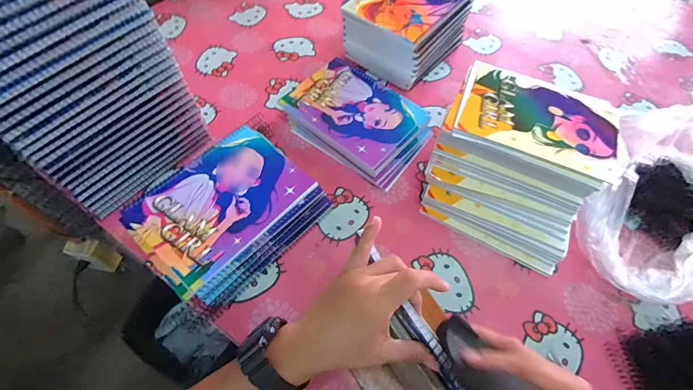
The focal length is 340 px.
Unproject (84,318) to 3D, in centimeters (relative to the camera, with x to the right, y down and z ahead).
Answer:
(-92.9, 43.8, 121.5)

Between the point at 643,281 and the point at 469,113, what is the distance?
29.8 centimetres

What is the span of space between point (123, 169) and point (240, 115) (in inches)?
8.06

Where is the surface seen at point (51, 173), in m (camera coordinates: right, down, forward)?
(-0.344, -0.025, 0.399)

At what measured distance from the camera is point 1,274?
1230 millimetres

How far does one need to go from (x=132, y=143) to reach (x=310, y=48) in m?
0.391

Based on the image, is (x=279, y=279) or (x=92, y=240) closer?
(x=279, y=279)

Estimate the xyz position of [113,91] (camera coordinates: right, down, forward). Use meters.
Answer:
(-0.275, -0.122, 0.403)

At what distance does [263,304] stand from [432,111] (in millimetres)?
431

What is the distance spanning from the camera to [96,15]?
0.350 meters

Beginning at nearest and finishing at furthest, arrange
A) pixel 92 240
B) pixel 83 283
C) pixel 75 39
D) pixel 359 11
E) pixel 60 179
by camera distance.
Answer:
pixel 75 39, pixel 60 179, pixel 359 11, pixel 92 240, pixel 83 283

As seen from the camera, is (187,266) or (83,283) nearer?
(187,266)

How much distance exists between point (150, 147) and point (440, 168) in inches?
16.16

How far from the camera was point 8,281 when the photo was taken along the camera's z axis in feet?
4.065

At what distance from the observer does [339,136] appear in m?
0.523

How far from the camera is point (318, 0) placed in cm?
78.5

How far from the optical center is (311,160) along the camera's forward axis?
1.857 feet

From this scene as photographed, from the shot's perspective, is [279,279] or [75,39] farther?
[279,279]

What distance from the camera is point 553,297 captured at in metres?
0.458

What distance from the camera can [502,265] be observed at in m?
0.476

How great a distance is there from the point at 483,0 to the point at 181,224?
820 mm

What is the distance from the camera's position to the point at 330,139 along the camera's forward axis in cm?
52.1

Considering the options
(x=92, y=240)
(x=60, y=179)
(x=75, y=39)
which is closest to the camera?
(x=75, y=39)
